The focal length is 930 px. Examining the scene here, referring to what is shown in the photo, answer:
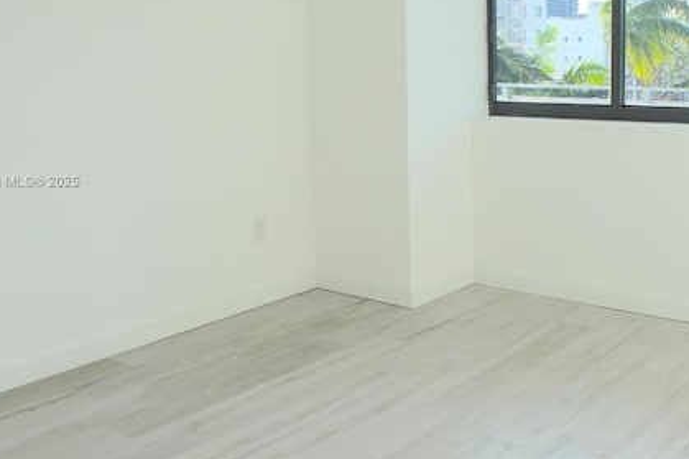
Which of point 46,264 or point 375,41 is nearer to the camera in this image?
point 46,264

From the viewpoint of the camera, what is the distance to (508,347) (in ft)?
12.7

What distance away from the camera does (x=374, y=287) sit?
4636mm

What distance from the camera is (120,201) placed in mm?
3906

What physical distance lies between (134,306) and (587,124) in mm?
2198

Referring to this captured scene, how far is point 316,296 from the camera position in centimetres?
472

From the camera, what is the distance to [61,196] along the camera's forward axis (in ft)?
12.1

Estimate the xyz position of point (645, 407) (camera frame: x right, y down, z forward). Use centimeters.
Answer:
(105, 62, 323)

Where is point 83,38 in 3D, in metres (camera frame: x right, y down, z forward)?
(-1.02, -0.75, 3.68)

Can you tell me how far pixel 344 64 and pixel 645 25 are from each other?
1438 mm

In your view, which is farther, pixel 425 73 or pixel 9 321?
pixel 425 73

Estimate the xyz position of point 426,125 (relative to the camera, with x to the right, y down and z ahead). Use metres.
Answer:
(0.39, -0.50, 4.45)

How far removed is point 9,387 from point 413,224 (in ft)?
6.24

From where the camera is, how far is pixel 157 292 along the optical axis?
4107 mm

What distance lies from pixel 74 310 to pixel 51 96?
2.79 feet

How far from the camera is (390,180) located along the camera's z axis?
14.7 ft

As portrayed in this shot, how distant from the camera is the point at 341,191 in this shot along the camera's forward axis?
4699mm

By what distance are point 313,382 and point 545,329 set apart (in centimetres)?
111

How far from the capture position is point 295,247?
4750 mm

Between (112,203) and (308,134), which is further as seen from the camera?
(308,134)

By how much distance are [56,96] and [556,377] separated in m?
2.19
